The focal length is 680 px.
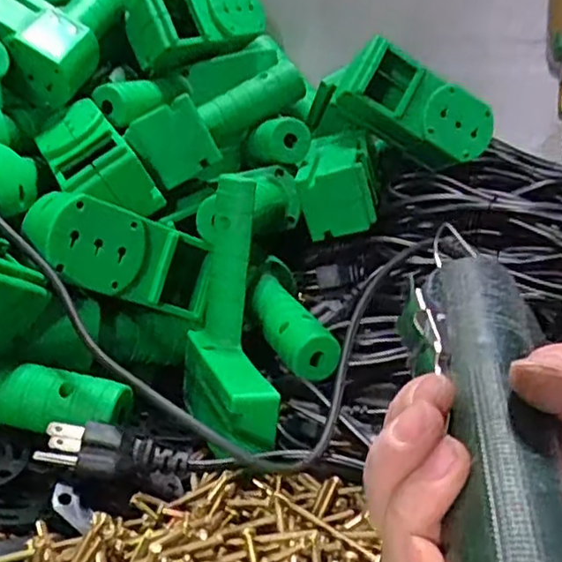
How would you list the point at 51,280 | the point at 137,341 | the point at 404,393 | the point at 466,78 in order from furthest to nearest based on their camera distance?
1. the point at 466,78
2. the point at 137,341
3. the point at 51,280
4. the point at 404,393

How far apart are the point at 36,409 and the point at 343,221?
25.6cm

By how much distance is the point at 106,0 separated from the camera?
541mm

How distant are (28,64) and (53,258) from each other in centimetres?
19.0

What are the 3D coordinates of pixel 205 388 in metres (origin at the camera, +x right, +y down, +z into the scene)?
(-0.043, 0.061, 0.380)

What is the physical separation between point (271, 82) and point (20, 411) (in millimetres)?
328

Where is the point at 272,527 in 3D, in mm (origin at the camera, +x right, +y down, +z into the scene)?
(-4, 105, 288)

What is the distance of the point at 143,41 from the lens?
556mm

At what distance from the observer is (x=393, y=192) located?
0.520 metres

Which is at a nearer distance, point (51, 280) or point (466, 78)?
point (51, 280)

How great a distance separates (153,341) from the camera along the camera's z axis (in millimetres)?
422

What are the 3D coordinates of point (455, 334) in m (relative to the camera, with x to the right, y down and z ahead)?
(0.064, 0.020, 0.249)

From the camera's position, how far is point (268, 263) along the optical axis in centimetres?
48.7

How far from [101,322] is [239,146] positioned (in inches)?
9.43

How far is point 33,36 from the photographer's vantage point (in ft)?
1.560

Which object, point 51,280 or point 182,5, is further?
point 182,5

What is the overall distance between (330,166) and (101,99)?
0.182m

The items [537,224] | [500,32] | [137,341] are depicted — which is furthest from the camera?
[500,32]

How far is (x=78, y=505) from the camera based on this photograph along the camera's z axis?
1.020 feet

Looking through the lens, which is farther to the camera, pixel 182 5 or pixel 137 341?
pixel 182 5

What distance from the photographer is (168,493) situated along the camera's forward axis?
33.1 centimetres

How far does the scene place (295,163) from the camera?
1.736 feet

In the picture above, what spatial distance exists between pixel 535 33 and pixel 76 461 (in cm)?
52.1
